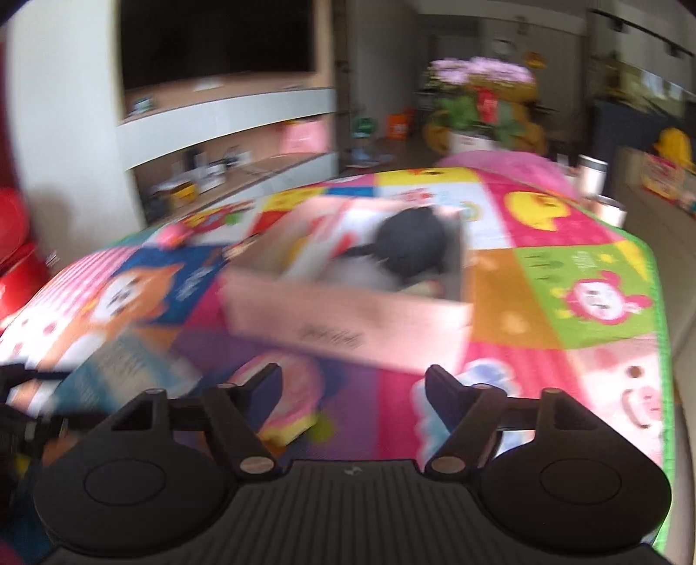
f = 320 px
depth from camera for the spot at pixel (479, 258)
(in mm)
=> about 415 millimeters
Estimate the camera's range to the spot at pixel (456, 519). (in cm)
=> about 4.2 centimeters
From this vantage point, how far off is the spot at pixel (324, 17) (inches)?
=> about 69.8 inches
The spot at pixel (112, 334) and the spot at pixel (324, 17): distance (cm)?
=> about 258.2 centimeters
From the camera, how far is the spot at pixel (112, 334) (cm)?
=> about 29.4 centimeters
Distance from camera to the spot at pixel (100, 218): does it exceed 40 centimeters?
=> yes
